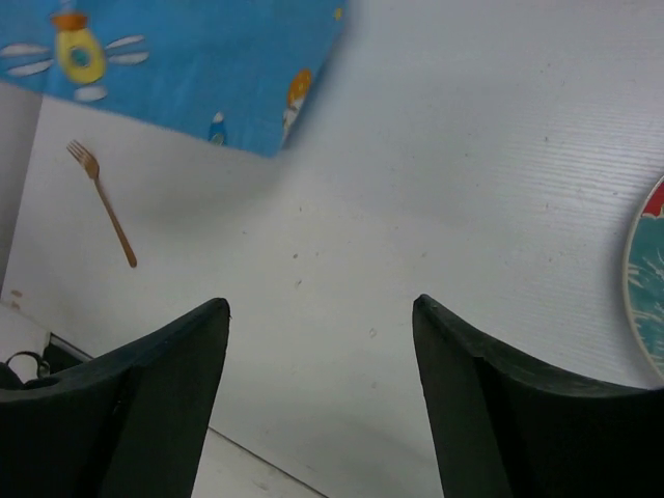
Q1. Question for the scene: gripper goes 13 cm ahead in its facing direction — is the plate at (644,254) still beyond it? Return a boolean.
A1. False

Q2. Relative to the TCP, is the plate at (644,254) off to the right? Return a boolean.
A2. True

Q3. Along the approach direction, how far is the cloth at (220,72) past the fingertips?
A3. Approx. 22.1 cm

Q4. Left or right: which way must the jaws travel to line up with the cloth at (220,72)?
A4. Left

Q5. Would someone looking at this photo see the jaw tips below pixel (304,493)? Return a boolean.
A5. False

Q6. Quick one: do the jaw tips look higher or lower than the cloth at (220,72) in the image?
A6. Lower

